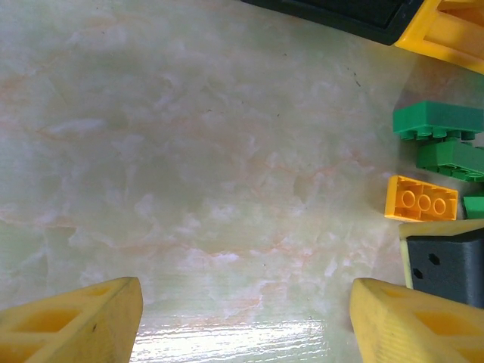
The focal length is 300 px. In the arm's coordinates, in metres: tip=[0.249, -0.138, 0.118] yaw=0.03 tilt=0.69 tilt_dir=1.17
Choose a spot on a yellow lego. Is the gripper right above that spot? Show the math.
Yellow lego: at (414, 200)
Spot straight below the gripper: (193, 241)
Offset right in the picture ≈ 0.167 m
Offset up in the picture ≈ 0.030 m
Picture right, in the arm's axes = (cos(yaw), sin(yaw)) = (cos(0.03), sin(0.03)) = (1.000, 0.030)
Picture up, in the arm's axes = (-sin(yaw), cos(yaw)) = (-0.030, 1.000)
Move = offset right × picture right + offset up × picture up = 0.167 × (1.000, 0.030) + 0.030 × (-0.030, 1.000) = (0.166, 0.035) m
Goal = tip + move = (0.249, -0.138) + (0.166, 0.035) = (0.415, -0.103) m
Length of the move = √(0.166² + 0.035²) = 0.170 m
Lined up (within 0.02 m)? 0.170 ≥ 0.02, so no
